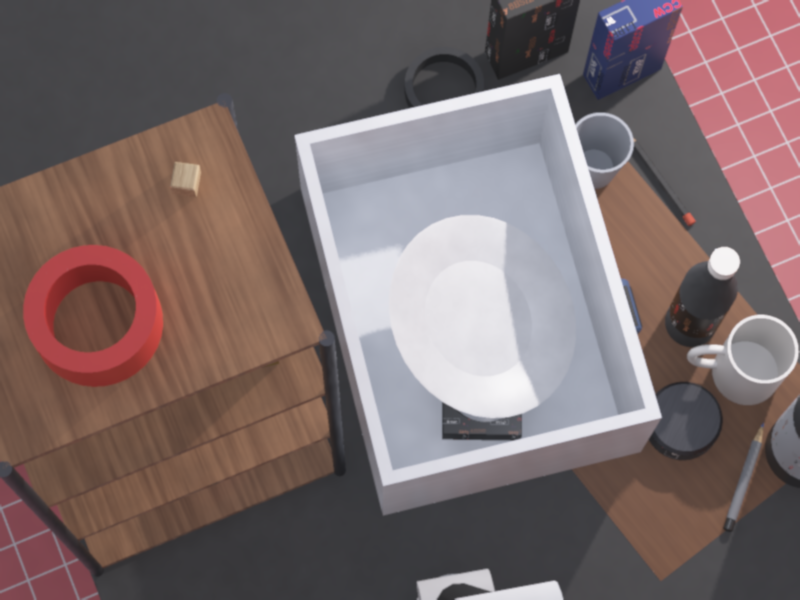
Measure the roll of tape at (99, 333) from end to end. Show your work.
True span: about 11.8 cm
Edge pixels: (66, 250), (118, 381)
Apparent span = sqrt((118 - 66)^2 + (381 - 250)^2) = 141 px
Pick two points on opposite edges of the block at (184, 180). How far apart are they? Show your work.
True span: about 2.8 cm
Edge pixels: (182, 195), (188, 164)
Apparent span = sqrt((188 - 182)^2 + (195 - 164)^2) = 32 px
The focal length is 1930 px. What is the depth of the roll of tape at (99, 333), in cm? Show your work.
Distance = focal length * true span / apparent span = 1930 * 11.8 / 141 = 161.5 cm
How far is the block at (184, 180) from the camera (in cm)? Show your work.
Distance = focal length * true span / apparent span = 1930 * 2.8 / 32 = 168.9 cm
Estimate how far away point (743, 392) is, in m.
2.149
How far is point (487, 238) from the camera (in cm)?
214.0
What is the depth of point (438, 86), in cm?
230.5
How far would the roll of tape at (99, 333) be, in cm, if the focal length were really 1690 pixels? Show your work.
Distance = focal length * true span / apparent span = 1690 * 11.8 / 141 = 141.4 cm
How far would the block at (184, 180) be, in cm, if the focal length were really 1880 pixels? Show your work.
Distance = focal length * true span / apparent span = 1880 * 2.8 / 32 = 164.5 cm
